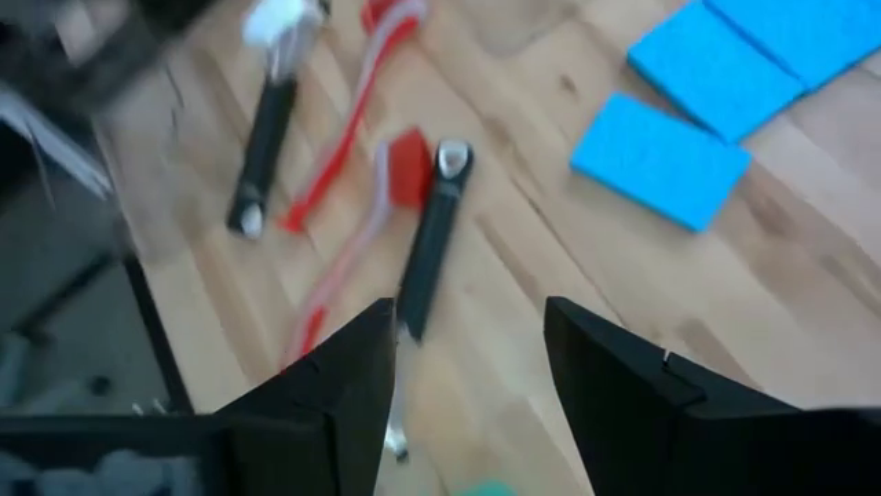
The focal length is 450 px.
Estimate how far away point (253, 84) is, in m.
0.478
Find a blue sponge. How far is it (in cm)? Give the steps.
Location: (643, 152)
Edge pixels: (592, 125), (727, 194)
Span in the image = sqrt((727 - 592)**2 + (194 - 125)**2) = 152 px
Physical span ~ 10.4 cm
Depth = focal length * physical span / span in the image = 450 * 10.4 / 152 = 30.8 cm
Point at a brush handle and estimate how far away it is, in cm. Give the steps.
Location: (280, 90)
Edge pixels: (241, 233), (283, 80)
Span in the image = sqrt((283 - 241)**2 + (233 - 80)**2) = 159 px
Physical span ~ 15.3 cm
Depth = focal length * physical span / span in the image = 450 * 15.3 / 159 = 43.3 cm
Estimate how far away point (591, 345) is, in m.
0.082
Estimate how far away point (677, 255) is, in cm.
31.5
